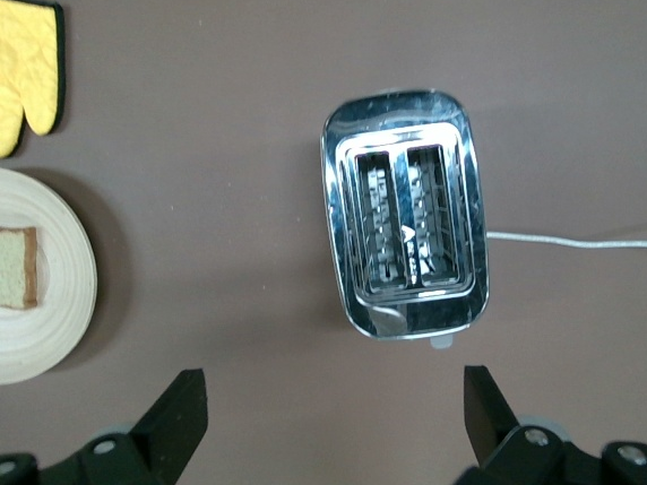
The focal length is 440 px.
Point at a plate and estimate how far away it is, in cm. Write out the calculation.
Position in the image: (57, 304)
Opposite edges: (48, 188), (48, 370)
Apparent size = 370 − 188 = 182 px
True size ≈ 25.7 cm
Depth = focal length × true size / apparent size = 440 × 25.7 / 182 = 62.1 cm
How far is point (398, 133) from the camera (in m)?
0.43
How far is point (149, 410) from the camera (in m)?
0.12
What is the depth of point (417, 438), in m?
0.63
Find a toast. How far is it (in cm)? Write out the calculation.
Position in the image: (17, 269)
Opposite edges: (19, 228), (19, 309)
Apparent size = 309 − 228 = 81 px
True size ≈ 11.6 cm
Depth = focal length × true size / apparent size = 440 × 11.6 / 81 = 63.0 cm
